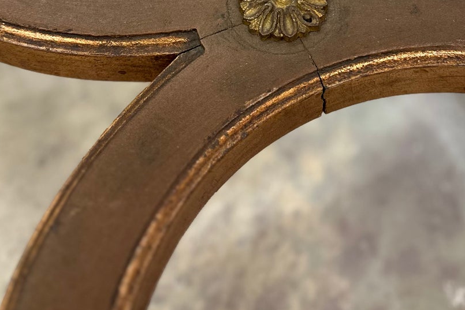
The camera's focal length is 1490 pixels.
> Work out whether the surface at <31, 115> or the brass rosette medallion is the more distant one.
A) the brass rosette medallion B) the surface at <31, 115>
B
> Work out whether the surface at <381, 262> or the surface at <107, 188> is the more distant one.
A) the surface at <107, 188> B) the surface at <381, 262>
B
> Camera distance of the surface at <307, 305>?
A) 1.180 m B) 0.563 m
B
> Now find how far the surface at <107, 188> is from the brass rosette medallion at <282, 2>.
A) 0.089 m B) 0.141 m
A
